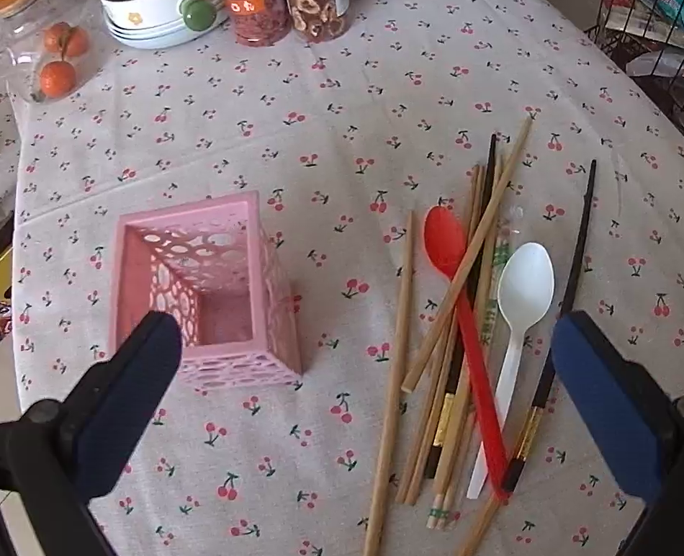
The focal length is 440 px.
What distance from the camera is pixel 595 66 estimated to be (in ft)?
1.08

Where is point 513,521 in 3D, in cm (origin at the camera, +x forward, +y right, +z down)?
(21.7, 9.4, 14.7)

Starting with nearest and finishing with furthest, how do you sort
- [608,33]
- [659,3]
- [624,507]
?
[624,507], [659,3], [608,33]

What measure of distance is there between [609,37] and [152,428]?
651mm

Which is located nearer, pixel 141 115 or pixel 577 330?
pixel 577 330

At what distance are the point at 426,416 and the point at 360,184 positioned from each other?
0.17 m

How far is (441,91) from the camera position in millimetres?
339

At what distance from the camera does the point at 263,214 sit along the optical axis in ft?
1.02

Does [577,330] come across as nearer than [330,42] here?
Yes

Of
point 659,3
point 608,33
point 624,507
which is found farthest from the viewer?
point 608,33

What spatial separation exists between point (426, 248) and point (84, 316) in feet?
0.83

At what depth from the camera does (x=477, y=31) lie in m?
0.36

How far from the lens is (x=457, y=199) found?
0.30m

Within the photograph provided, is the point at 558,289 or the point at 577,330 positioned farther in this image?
the point at 558,289

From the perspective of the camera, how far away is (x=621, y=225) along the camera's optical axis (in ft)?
0.90

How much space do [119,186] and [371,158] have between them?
0.690 feet

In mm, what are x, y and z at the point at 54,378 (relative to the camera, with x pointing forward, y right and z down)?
(276, -213, 86)

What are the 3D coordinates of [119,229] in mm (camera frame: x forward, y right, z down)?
(201, -111, -20)

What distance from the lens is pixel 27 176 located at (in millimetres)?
345

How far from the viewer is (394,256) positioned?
0.955ft

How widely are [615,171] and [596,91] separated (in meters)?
0.09

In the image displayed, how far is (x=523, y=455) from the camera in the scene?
22.4 cm

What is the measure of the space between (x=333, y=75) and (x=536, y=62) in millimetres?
189
